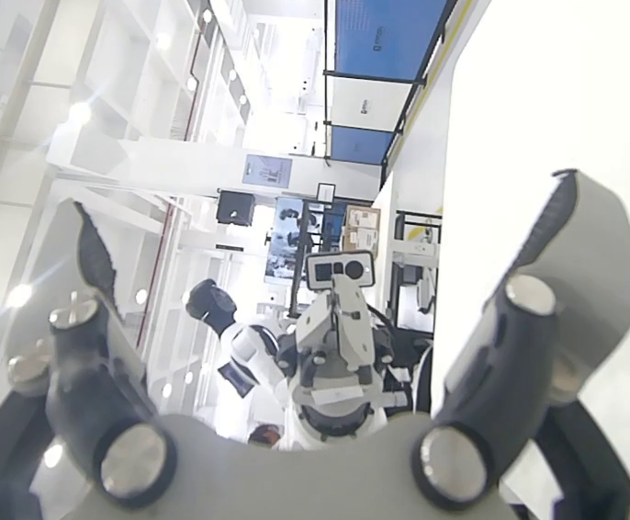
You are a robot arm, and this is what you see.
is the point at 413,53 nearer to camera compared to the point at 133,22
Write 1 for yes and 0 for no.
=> 1
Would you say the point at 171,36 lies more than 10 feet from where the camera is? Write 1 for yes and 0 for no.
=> 1
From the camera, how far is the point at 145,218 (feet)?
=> ~20.8 feet
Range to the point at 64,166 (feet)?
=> ~18.5 feet
